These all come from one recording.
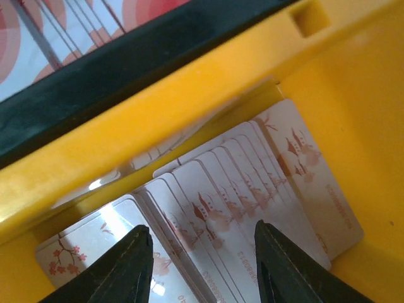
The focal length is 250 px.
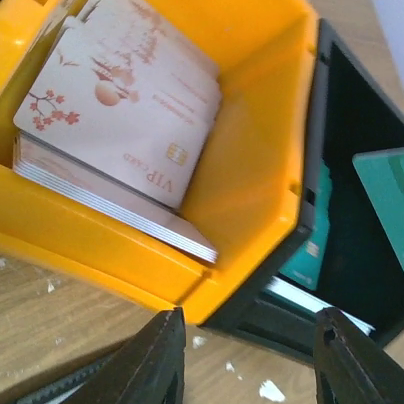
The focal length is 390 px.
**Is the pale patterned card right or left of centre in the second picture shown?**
left

